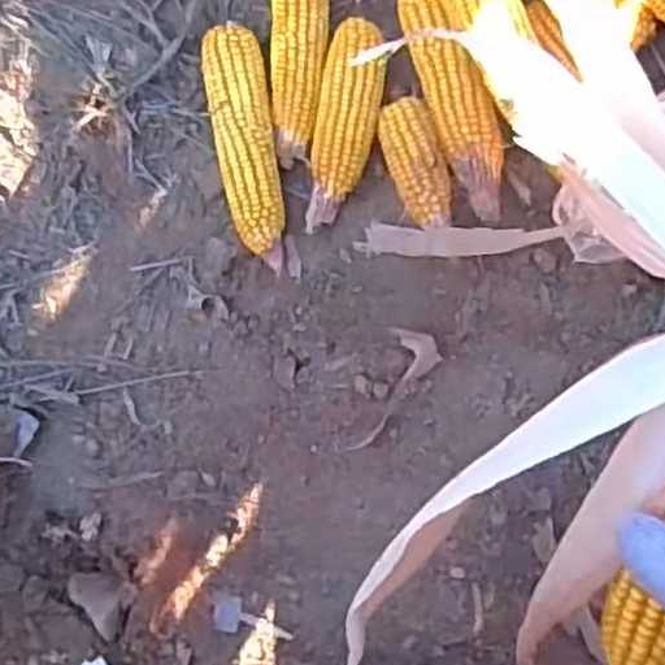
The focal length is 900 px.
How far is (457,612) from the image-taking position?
2.215ft

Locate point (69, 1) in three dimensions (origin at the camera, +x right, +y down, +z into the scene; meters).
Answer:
(-0.219, -0.276, 0.747)

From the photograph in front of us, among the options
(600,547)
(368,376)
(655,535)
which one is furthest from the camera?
(368,376)

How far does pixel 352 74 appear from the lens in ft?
2.219

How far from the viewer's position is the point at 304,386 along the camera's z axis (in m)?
0.708

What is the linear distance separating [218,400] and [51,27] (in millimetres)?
339

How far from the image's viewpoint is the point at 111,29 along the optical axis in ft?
2.439

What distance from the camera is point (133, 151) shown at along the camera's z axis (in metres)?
0.741

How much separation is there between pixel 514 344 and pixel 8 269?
0.416 metres

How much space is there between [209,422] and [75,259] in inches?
6.95

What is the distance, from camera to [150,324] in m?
0.734

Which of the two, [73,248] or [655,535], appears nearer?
[655,535]

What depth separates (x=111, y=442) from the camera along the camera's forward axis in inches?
28.98

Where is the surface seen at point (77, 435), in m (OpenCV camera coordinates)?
(-0.202, 0.081, 0.741)

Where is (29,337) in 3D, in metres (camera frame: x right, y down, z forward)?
(-0.246, 0.002, 0.755)

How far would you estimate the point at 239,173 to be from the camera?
2.266ft

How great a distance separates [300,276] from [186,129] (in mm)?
159

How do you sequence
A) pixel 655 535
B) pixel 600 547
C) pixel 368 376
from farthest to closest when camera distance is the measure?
pixel 368 376
pixel 600 547
pixel 655 535

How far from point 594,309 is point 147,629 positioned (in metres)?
0.418

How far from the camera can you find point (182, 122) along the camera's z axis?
0.741 m

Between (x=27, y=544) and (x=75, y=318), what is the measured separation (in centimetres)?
18.0

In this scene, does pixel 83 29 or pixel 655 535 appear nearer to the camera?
pixel 655 535

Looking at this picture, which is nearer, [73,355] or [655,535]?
[655,535]
